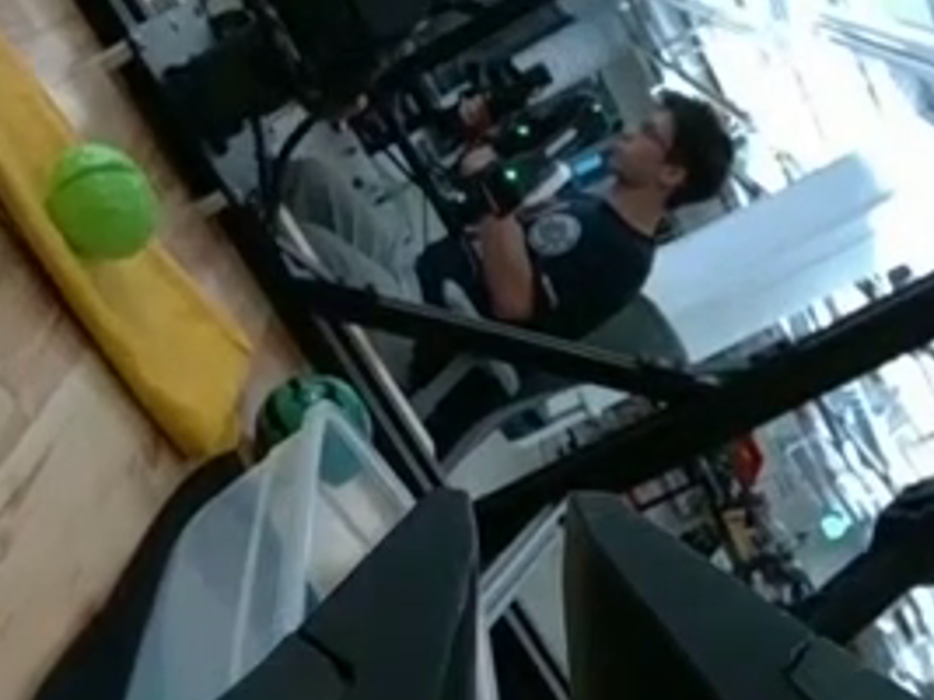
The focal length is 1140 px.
**Question:** Would swinging the camera right bring the green ball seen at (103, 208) closer to the middle of the image?
**Answer:** no

**Question:** Hooking the green ball and towing it rightward across the picture would take it which way, away from the centre or toward the centre?
**Answer:** toward the centre

